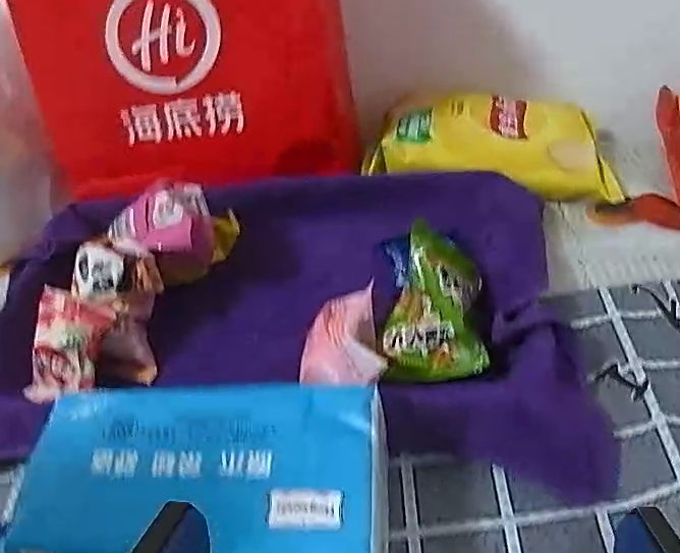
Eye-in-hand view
As far as I can tell, the surface at (103, 86) is 41.5cm from the camera.
The distance from the camera to the surface at (333, 288) is 38.6cm.
Of the surface at (108, 276) and the surface at (88, 488), the one farther from the camera is the surface at (108, 276).
The surface at (124, 531) is at a depth of 21.1cm.
